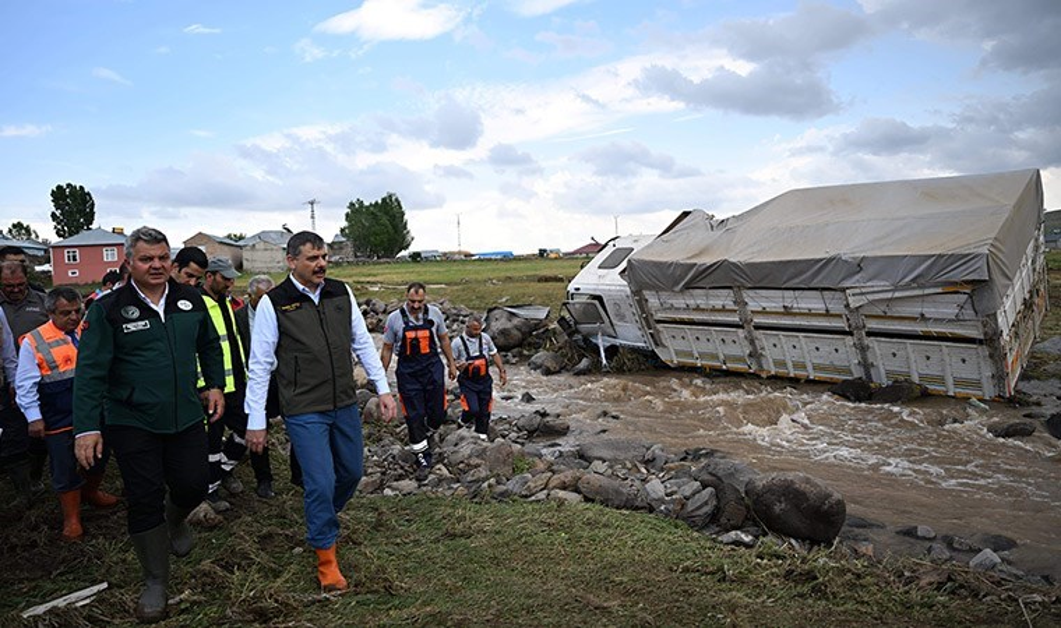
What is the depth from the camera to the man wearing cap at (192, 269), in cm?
554.3
